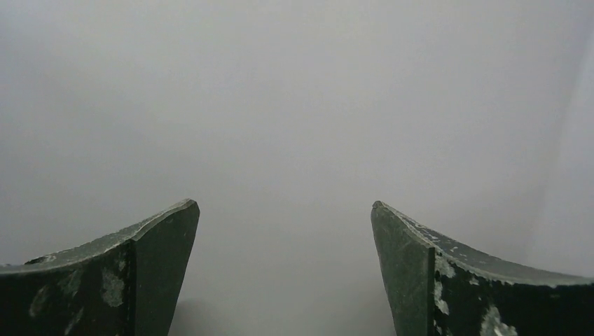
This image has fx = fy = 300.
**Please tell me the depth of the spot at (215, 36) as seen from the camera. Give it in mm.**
544 millimeters

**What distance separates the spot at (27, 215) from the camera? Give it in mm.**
511 millimeters

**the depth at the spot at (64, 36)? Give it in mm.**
499 millimeters

